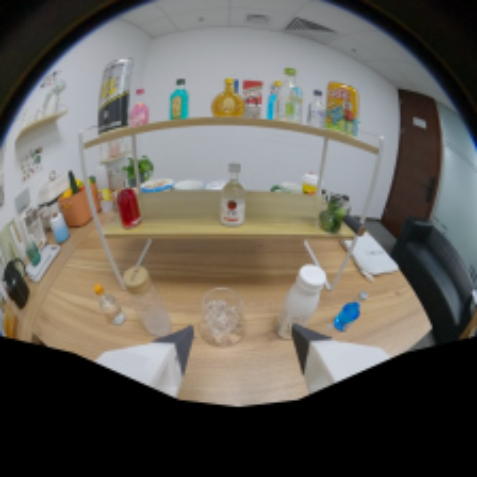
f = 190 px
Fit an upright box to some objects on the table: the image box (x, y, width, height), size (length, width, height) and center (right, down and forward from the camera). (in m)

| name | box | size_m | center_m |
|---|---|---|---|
| glass jar with lid | [124, 266, 46, 70] | [0.045, 0.035, 0.144] | [-0.136, 0.113, 0.255] |
| white bottle | [275, 264, 51, 75] | [0.048, 0.036, 0.151] | [0.089, 0.114, 0.265] |
| glass of ice cubes | [198, 287, 47, 60] | [0.076, 0.073, 0.075] | [-0.031, 0.137, 0.291] |
| small bottle with orange cap | [94, 283, 32, 43] | [0.039, 0.025, 0.097] | [-0.238, 0.127, 0.267] |
| small blue bottle | [334, 292, 34, 40] | [0.039, 0.027, 0.098] | [0.208, 0.140, 0.284] |

